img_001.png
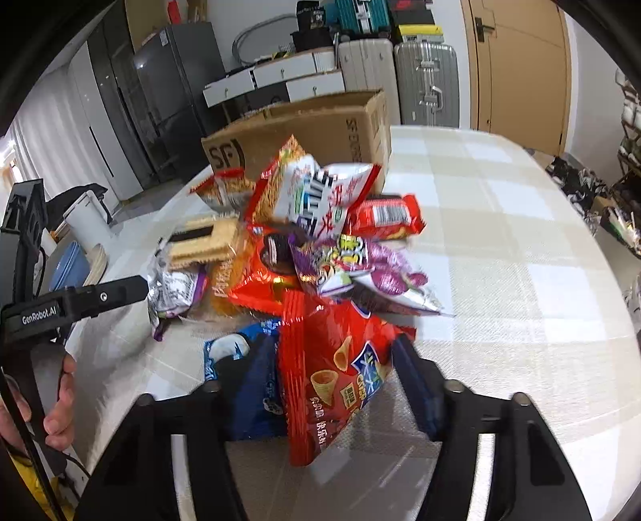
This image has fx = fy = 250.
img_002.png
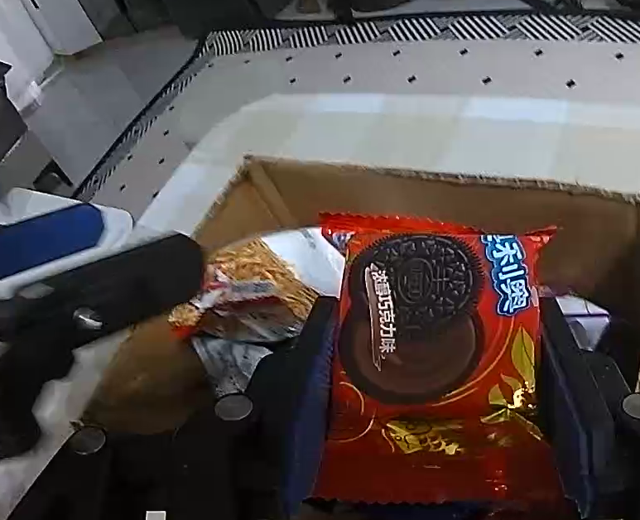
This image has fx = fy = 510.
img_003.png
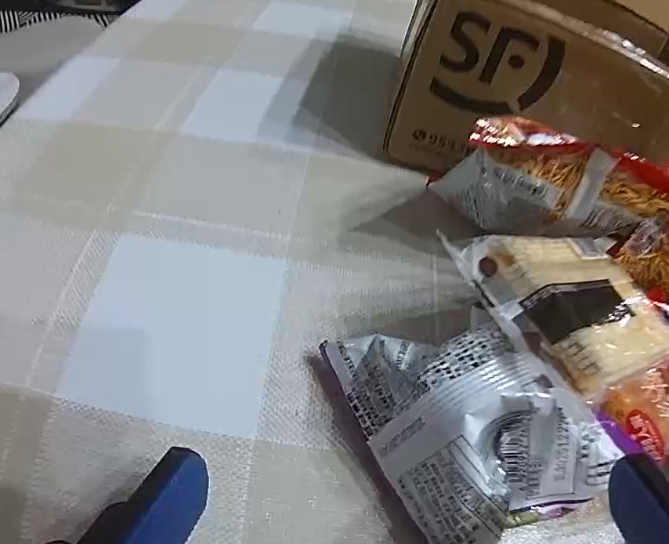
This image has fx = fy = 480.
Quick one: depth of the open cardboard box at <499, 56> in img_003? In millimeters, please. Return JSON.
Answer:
{"value_mm": 204}
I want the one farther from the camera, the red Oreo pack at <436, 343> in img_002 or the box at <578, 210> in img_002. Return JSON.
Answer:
{"value": "box"}
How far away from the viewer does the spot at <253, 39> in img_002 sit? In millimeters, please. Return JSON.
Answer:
{"value_mm": 1731}
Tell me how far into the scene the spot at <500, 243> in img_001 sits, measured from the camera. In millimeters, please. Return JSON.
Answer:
{"value_mm": 196}
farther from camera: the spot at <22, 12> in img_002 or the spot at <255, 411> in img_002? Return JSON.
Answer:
{"value": "spot at <22, 12> in img_002"}
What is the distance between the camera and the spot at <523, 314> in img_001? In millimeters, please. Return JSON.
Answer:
{"value_mm": 150}
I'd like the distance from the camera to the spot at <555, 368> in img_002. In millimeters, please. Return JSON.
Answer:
{"value_mm": 89}
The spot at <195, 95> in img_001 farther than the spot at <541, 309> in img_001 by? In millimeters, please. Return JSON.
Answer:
{"value_mm": 1150}
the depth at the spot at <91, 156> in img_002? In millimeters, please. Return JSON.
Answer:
{"value_mm": 1794}
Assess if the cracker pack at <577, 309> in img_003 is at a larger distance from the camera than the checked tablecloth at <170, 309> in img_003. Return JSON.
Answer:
{"value": false}
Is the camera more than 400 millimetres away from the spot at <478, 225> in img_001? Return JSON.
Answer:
{"value": false}
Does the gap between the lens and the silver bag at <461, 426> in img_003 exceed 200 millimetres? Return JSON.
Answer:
{"value": false}
